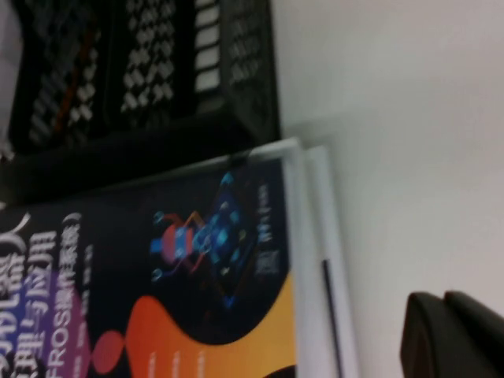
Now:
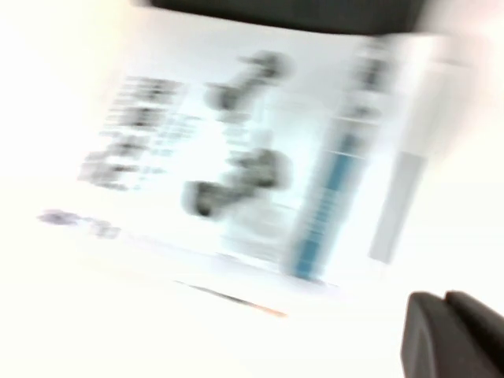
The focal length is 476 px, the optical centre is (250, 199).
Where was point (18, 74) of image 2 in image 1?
out of view
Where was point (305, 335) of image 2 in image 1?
out of view
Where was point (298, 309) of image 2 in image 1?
out of view
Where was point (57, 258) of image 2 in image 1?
out of view
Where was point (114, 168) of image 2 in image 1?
out of view
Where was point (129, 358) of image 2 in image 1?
out of view
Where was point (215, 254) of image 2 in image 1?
out of view
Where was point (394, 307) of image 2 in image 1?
out of view
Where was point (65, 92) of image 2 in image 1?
out of view
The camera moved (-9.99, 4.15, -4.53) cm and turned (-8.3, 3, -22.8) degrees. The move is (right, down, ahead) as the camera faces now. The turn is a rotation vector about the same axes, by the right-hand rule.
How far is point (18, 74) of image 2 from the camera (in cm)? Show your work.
Same point in image 1: out of view, so can't triangulate
Depth by eye ≈ 50.3 cm
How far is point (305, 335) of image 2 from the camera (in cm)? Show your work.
Same point in image 1: out of view, so can't triangulate
Depth by eye ≈ 35.2 cm
